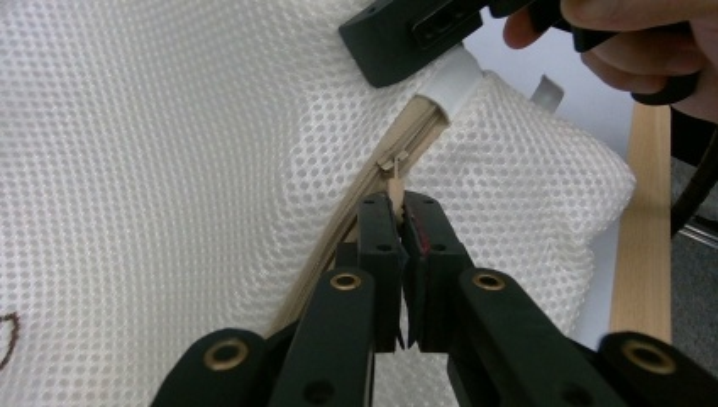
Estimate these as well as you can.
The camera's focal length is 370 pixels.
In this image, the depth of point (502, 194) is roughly 15.1 centimetres.
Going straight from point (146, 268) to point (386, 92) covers 12.6 centimetres.
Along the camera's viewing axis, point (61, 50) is 15.8 centimetres out.
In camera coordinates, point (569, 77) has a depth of 28.5 centimetres.
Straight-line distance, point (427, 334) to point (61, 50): 19.0 centimetres.
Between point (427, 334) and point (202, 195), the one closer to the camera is point (427, 334).
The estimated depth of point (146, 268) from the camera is 15.7 centimetres.
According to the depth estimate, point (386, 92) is 15.1 centimetres from the camera.
